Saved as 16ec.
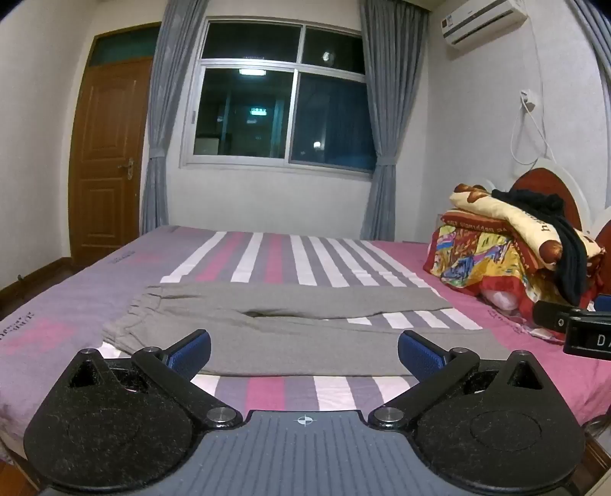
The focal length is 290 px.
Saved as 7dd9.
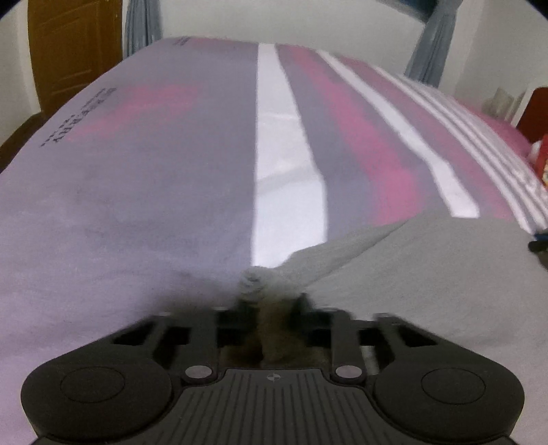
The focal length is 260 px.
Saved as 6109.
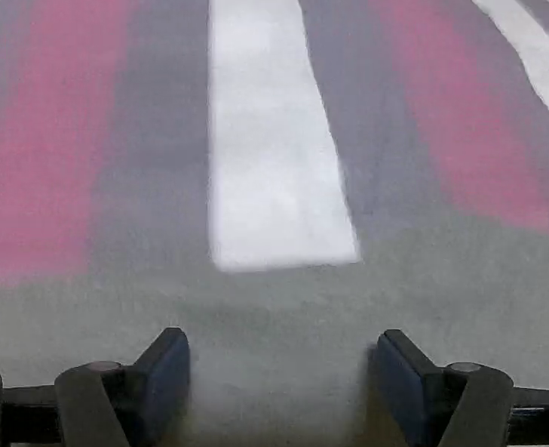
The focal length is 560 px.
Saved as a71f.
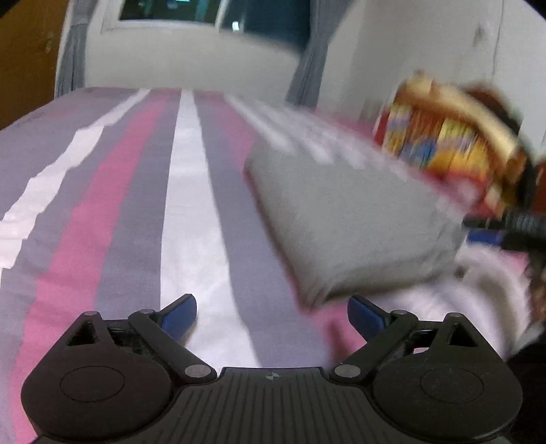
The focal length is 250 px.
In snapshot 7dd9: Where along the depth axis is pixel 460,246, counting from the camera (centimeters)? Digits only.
19
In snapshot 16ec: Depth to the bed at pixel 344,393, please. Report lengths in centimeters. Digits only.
41
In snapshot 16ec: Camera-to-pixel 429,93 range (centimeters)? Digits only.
211
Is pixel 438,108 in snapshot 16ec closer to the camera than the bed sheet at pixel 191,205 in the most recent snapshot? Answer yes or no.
no
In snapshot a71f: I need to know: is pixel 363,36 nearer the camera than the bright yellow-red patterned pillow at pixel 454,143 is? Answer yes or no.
no
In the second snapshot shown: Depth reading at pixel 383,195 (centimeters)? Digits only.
22
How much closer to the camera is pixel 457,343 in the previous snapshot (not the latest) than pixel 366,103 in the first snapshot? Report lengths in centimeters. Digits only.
202
